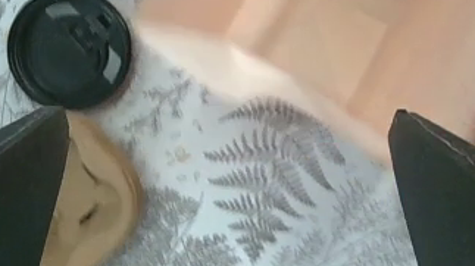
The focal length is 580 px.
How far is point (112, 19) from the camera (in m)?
0.431
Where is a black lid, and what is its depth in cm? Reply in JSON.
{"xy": [71, 37], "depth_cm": 43.7}
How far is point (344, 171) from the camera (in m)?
0.433
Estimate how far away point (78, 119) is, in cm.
39.5
